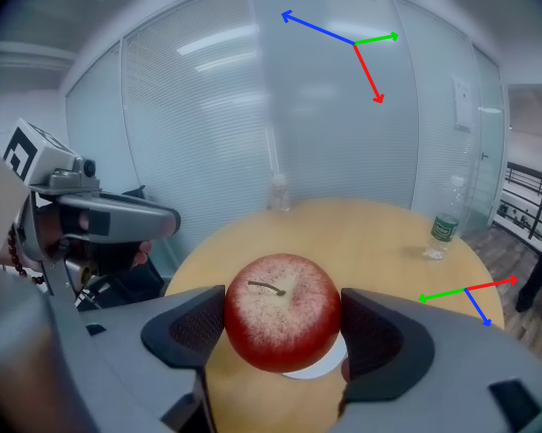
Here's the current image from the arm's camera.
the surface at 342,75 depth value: 634 mm
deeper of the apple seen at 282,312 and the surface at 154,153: The surface at 154,153
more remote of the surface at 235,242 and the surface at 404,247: The surface at 235,242
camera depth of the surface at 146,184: 965 mm
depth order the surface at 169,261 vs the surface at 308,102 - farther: The surface at 169,261
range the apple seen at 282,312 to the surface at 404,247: 489 mm
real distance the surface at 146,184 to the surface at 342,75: 1509 mm
